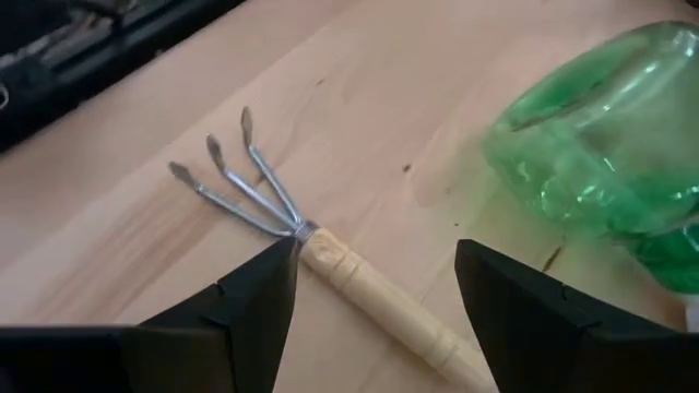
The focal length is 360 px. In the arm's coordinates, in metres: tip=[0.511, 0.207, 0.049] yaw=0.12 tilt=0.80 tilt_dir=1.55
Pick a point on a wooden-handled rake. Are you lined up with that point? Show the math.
Wooden-handled rake: at (360, 286)
Spot straight below the gripper: (357, 282)
Error right in the picture ~ 0.001 m
Error up in the picture ~ -0.001 m
Picture right, in the arm's axes = (cos(yaw), sin(yaw)) = (cos(0.12), sin(0.12)) = (0.993, 0.120)
Picture up, in the arm's axes = (-sin(yaw), cos(yaw)) = (-0.120, 0.993)
Move = error right * picture right + error up * picture up = 0.001 * (0.993, 0.120) + (-0.001) * (-0.120, 0.993) = (0.001, -0.001) m
Goal = tip + move = (0.511, 0.207) + (0.001, -0.001) = (0.512, 0.206) m
Length of the move = sqrt(0.001**2 + (-0.001)**2) = 0.001 m
Lined up (within 0.02 m)? 0.001 < 0.02, so yes
